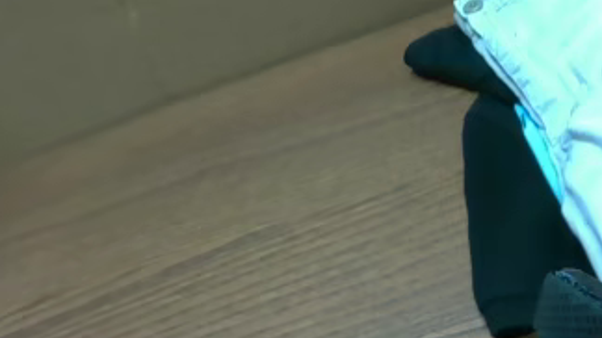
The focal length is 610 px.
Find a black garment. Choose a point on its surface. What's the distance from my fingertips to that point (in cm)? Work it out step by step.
Where the fingertips would meet: at (253, 302), depth ≈ 9.5 cm
Black garment: at (443, 58), depth ≈ 48.8 cm
Ahead = object depth − fingertip depth = 48.8 − 9.5 = 39.3 cm
Right of the fingertips ≈ 15.2 cm
Down from the fingertips ≈ -5.3 cm
Straight-line distance = √(ahead² + right² + down²) = √(39.3² + 15.2² + (-5.3)²) = 42.5 cm
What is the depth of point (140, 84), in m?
0.652
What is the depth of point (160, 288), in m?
0.397
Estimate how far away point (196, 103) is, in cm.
63.7
